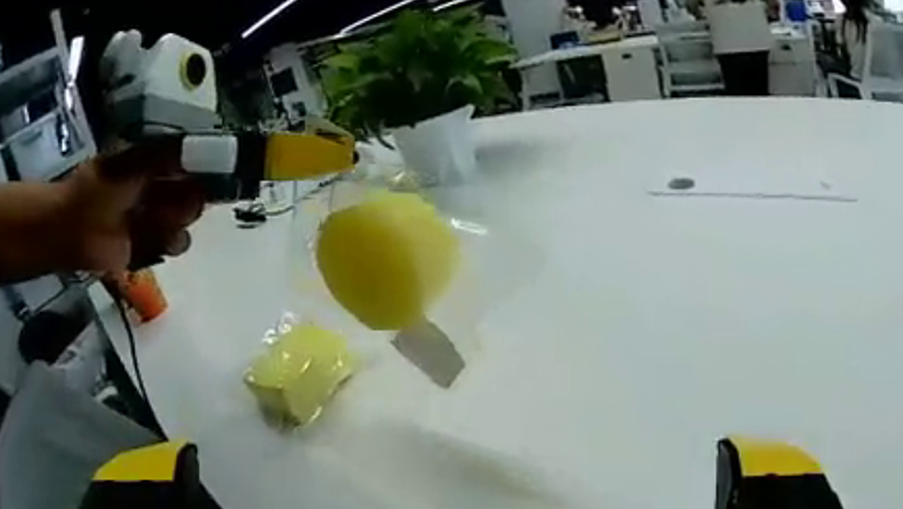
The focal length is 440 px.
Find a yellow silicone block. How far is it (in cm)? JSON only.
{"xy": [387, 252], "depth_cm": 21.7}
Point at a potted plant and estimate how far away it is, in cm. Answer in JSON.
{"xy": [416, 82], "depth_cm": 68.0}
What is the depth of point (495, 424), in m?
0.291
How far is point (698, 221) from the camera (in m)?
0.439
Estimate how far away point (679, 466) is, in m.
0.212
